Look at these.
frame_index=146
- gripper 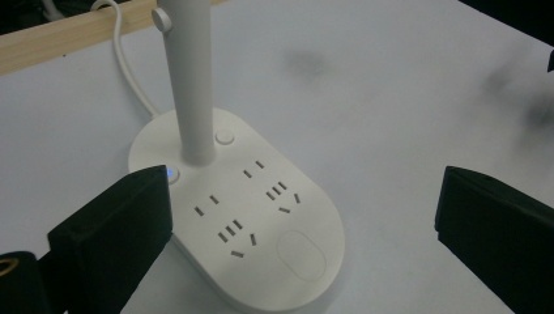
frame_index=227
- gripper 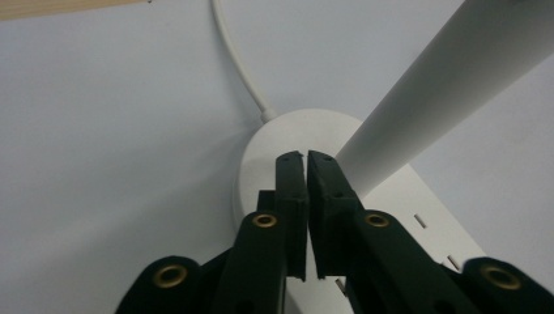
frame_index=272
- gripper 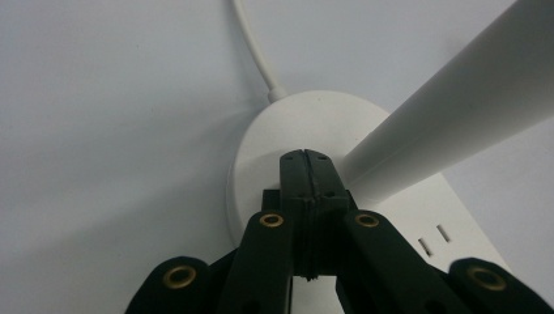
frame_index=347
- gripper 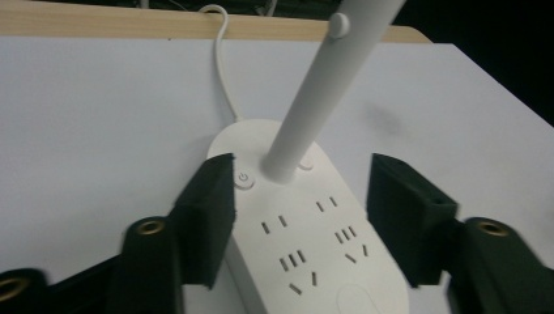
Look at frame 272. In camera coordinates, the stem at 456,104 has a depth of 6.2 centimetres.
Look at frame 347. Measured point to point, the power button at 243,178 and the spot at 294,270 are 6.5 centimetres apart.
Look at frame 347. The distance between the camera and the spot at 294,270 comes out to 16.2 centimetres.
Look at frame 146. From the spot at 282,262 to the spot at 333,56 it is 27.3 centimetres.
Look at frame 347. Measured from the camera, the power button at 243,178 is 18.7 centimetres away.
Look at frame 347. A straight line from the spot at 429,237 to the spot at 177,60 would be 27.9 centimetres long.
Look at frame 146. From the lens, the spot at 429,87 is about 35.5 centimetres away.
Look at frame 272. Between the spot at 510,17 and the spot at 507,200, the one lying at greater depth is the spot at 507,200.
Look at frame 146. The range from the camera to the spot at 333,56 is 35.8 centimetres.
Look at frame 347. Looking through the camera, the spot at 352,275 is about 17.1 centimetres away.
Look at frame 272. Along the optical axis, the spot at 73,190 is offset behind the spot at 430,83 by 5.1 centimetres.
